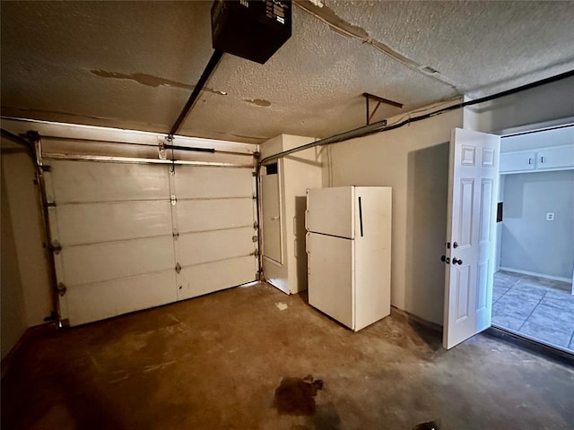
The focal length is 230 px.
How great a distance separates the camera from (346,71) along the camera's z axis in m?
1.74

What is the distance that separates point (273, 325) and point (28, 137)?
3535 mm

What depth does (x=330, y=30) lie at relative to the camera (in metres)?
1.31

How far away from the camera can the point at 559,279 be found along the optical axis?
3.90 meters

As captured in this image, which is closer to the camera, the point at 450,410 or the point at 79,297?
the point at 450,410

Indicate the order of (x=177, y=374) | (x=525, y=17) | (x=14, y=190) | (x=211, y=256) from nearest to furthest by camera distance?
(x=525, y=17)
(x=177, y=374)
(x=14, y=190)
(x=211, y=256)

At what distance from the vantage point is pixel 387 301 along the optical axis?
2883 mm

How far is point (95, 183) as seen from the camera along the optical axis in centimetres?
292

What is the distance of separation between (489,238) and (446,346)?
1221 millimetres

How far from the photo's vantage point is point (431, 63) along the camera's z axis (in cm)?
169

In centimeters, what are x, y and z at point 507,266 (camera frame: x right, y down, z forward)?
(432, 101, 449)

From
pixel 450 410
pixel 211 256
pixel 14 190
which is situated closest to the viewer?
pixel 450 410

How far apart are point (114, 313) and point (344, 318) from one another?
305 cm

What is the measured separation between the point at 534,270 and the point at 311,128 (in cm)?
478

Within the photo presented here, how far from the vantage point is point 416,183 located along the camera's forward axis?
8.73 ft

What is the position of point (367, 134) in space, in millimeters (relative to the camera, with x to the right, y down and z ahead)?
(1092, -1092, 3109)

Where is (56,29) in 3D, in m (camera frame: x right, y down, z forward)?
(-1.25, -1.01, 1.24)

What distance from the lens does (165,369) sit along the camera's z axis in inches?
84.0

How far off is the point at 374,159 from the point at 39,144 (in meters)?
4.03

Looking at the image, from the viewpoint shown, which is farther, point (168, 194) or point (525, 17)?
point (168, 194)

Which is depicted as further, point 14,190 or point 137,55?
point 14,190

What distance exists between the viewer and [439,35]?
138 cm

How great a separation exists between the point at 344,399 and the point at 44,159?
3957 millimetres
